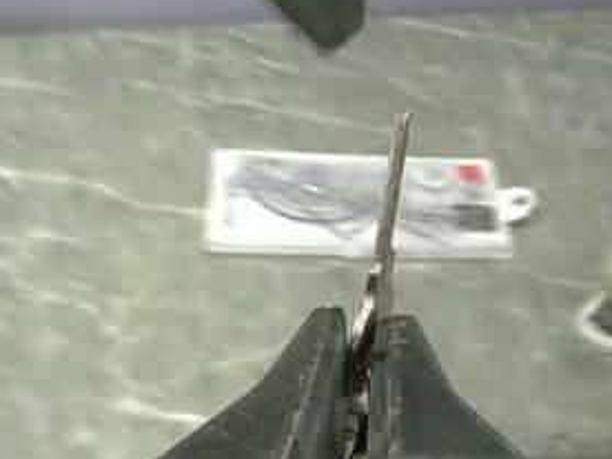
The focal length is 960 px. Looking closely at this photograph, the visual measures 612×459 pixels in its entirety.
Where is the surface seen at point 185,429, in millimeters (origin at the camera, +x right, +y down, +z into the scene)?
(-57, 96, 472)

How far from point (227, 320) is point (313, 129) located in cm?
16.2

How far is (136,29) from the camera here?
0.689m

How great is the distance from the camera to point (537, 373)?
1.649 feet

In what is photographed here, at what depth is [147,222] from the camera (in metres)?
0.563

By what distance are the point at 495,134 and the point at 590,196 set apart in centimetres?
7.8

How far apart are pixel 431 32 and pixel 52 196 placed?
30.1 centimetres

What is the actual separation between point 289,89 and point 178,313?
0.200m

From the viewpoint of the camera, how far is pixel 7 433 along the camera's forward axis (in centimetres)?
46.8

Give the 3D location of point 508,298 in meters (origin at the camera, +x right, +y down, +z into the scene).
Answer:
(0.115, 0.039, 0.536)

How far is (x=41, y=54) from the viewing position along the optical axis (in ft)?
2.178

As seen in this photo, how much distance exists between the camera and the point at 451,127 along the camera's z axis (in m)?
0.635

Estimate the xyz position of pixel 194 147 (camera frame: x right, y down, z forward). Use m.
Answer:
(-0.068, -0.051, 0.609)

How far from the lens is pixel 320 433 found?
0.316ft

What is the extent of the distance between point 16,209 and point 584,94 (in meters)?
0.384

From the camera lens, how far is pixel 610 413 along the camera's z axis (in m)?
0.486

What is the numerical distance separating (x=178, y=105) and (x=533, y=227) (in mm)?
241

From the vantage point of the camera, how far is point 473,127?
636mm
